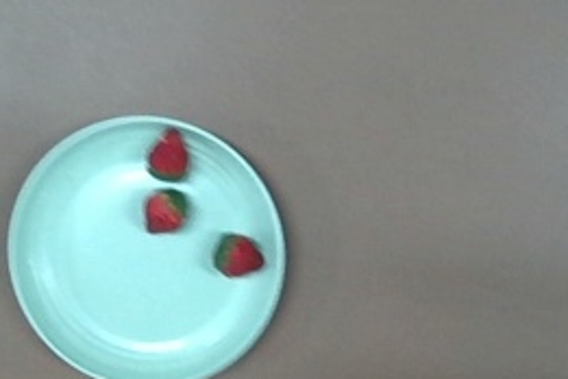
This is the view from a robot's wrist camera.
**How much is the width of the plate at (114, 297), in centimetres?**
Roughly 20.5 cm.

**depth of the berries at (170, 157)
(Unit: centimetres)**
It's about 59.4 cm away.

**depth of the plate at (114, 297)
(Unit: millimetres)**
The plate at (114, 297) sits about 639 mm away.

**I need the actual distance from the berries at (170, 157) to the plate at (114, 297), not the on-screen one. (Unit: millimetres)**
It's about 118 mm.

